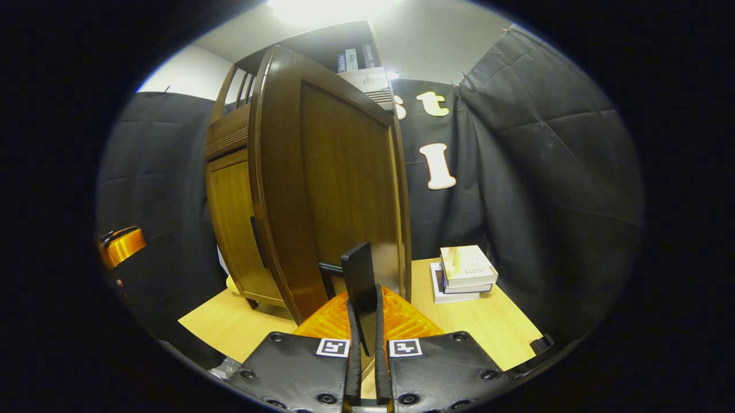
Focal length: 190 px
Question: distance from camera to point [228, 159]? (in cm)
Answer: 37.7 cm

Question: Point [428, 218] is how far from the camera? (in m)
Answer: 1.066 m

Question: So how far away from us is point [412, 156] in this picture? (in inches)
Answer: 41.5 in

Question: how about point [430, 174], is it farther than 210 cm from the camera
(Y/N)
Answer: N

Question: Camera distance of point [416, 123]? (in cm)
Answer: 106.1 cm

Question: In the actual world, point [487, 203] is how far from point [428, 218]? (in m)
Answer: 0.377 m

